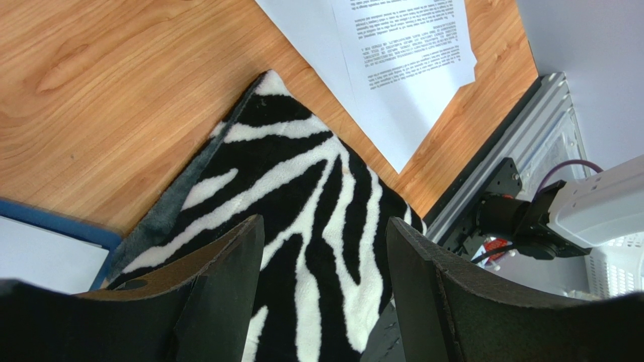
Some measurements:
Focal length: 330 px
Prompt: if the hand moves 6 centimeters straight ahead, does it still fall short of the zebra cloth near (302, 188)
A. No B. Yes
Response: B. Yes

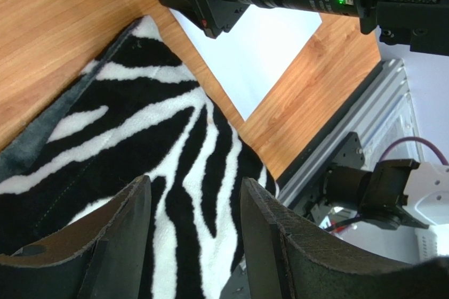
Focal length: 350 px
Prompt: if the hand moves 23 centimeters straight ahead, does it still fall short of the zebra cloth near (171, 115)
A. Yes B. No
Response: B. No

